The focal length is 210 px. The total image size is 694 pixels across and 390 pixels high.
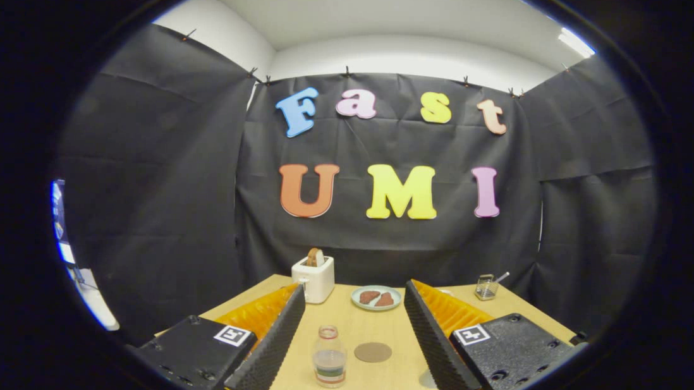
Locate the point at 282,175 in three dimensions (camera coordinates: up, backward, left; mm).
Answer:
(119, -1037, 333)

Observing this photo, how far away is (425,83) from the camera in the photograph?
962 mm

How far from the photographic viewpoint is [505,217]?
808 mm

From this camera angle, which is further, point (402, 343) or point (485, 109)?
point (485, 109)

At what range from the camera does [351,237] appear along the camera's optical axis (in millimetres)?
930

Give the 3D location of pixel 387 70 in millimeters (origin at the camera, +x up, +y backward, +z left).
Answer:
(916, -1074, -242)

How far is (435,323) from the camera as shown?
0.080 metres

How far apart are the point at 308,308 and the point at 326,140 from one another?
2.863 ft

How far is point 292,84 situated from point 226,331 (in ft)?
4.571

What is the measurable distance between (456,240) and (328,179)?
27.27 inches

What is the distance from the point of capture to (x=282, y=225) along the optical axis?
995 millimetres

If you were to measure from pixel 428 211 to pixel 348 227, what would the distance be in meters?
0.378

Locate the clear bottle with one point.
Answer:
[329, 356]

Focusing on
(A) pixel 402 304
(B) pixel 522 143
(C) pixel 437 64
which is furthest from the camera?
(C) pixel 437 64

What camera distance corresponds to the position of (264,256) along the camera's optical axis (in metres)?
1.011

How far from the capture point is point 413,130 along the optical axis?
0.945m

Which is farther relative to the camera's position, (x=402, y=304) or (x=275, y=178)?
(x=275, y=178)

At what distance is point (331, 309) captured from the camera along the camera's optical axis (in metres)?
0.600
